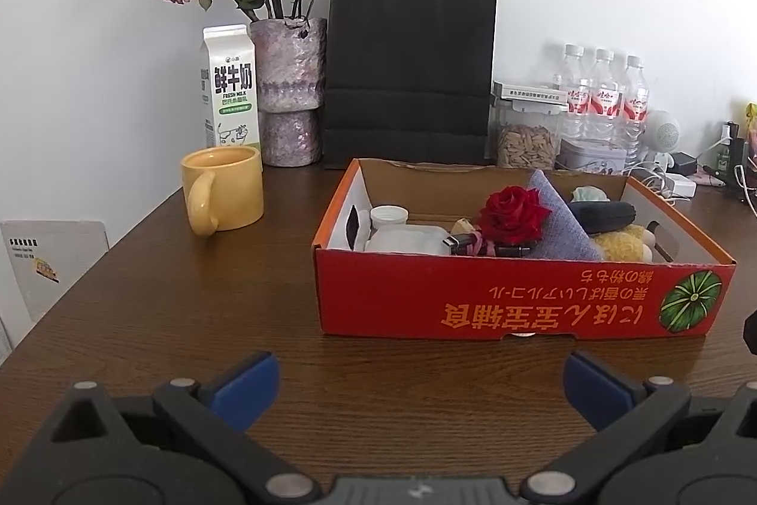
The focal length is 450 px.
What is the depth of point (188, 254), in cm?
41.6
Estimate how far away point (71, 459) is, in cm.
5.1
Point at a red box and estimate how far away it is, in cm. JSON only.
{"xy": [521, 307], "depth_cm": 30.3}
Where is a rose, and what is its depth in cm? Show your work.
Position in the image: (512, 217)
Edges: (485, 204), (542, 227)
Size in the image = √((542 - 485)² + (227 - 204)²) = 61 px
True size ≈ 5.1 cm
Depth = focal length × true size / size in the image = 450 × 5.1 / 61 = 37.6 cm
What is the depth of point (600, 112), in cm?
72.8
